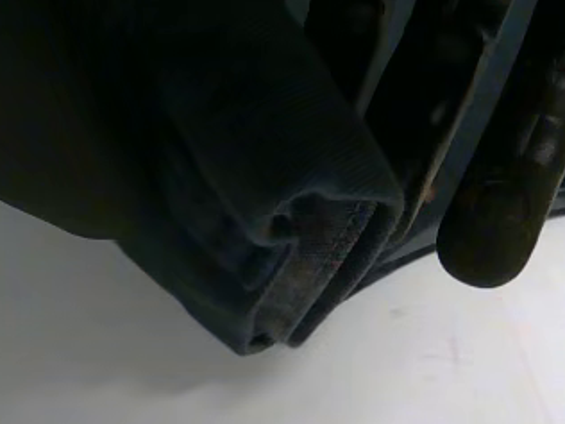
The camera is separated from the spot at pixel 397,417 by 21.2 centimeters.
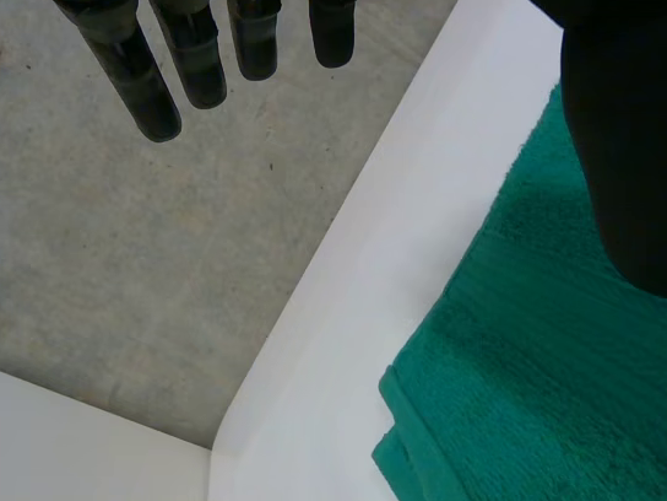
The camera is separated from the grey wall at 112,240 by 56.6 centimeters.
